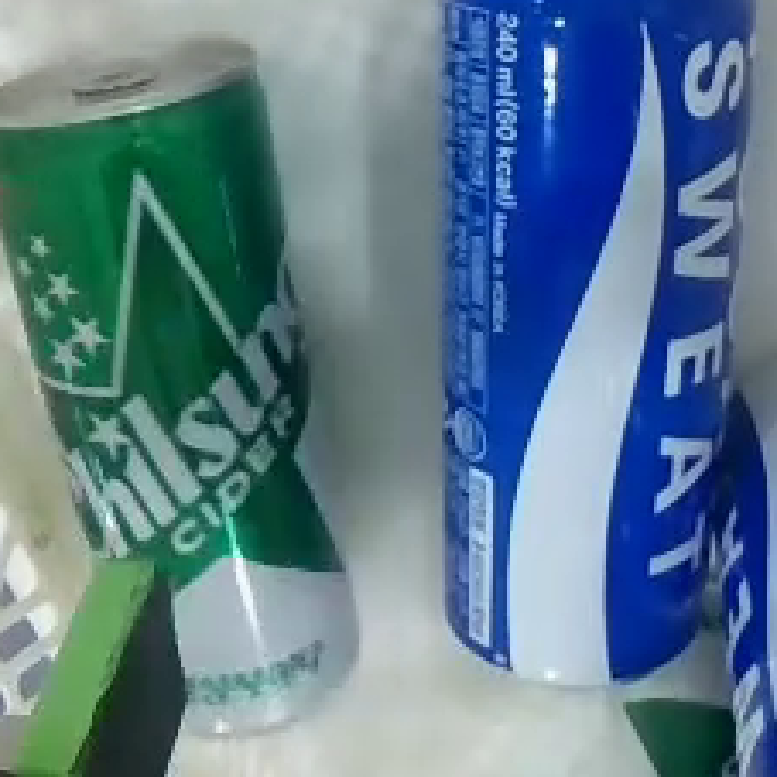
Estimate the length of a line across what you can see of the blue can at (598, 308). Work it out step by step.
Real size ≈ 4.7 cm
Edge pixels: (442, 305), (730, 311)
Size in pixels = √((730 − 442)² + (311 − 305)²) = 288 px
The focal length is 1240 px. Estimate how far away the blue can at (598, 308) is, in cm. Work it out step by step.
Depth = focal length × real size / size in pixels = 1240 × 4.7 / 288 = 20.2 cm
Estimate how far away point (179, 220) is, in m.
0.20
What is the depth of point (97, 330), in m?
0.20
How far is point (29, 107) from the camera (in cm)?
20.7
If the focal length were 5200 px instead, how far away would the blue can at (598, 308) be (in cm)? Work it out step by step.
Depth = focal length × real size / size in pixels = 5200 × 4.7 / 288 = 84.9 cm
